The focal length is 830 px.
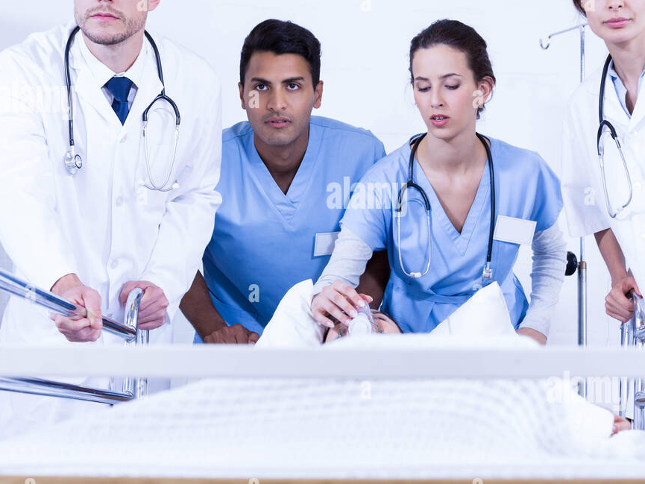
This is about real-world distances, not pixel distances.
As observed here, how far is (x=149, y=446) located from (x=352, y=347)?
0.23m

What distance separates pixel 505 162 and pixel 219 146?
2.28 ft

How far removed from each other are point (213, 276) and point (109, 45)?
606mm

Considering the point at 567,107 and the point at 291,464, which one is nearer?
the point at 291,464

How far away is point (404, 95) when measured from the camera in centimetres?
214

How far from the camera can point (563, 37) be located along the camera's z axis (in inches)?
85.9

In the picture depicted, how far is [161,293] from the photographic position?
1887mm

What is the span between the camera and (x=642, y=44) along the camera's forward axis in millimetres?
1923

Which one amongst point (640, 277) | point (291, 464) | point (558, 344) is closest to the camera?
point (291, 464)

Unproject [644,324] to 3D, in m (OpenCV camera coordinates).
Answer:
(0.68, 0.17, 1.72)

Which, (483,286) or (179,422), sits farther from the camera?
(483,286)

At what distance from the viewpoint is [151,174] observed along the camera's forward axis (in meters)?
1.96

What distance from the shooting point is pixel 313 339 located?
1733 millimetres

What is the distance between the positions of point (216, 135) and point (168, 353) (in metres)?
1.37

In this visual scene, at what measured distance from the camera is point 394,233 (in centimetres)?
191

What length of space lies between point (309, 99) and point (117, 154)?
0.50m

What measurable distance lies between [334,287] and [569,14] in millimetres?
1044

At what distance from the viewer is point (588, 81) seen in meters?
2.02

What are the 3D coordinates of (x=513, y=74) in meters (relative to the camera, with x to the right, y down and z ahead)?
(0.50, -0.44, 2.17)

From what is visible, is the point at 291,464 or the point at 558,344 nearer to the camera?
the point at 291,464

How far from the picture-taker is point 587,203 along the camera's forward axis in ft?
6.51

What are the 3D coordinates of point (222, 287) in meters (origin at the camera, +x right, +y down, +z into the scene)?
(-0.24, 0.11, 2.07)

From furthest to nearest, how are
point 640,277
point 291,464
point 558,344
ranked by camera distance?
point 558,344 → point 640,277 → point 291,464
